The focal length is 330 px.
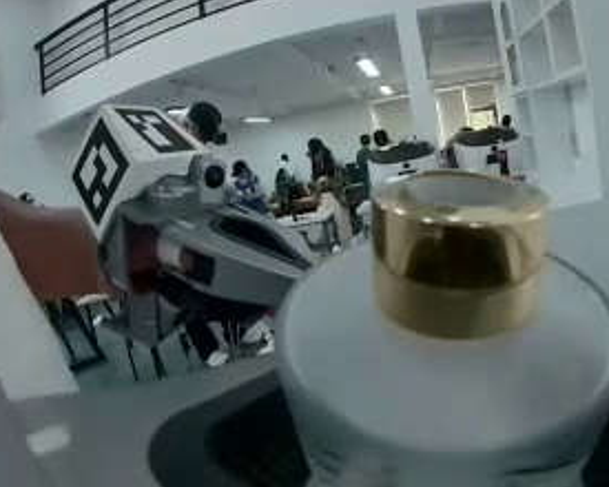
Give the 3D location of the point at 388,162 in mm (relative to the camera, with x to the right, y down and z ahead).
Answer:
(638, -641, 2574)

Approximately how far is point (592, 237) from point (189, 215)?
143.5 cm

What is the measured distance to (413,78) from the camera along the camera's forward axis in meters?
3.130

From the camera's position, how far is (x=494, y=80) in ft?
17.789

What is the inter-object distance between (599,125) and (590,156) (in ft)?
2.442

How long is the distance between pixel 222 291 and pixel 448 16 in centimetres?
439.3

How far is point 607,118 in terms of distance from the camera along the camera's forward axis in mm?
859

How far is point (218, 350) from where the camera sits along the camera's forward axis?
267.0 cm

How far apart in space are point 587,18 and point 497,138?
5.232 feet

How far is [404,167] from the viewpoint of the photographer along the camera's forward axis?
252.4cm

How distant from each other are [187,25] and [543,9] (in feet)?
14.322

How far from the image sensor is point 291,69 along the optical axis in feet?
16.946

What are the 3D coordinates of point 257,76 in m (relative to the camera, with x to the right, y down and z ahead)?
(-0.890, -2.630, 5.317)

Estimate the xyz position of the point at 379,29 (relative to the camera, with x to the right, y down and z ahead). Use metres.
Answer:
(0.812, -2.867, 3.949)

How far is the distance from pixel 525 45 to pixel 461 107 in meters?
4.983

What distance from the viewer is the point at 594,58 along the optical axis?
0.814 m

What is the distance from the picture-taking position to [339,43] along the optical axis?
4.382 meters

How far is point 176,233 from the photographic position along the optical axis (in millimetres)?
257
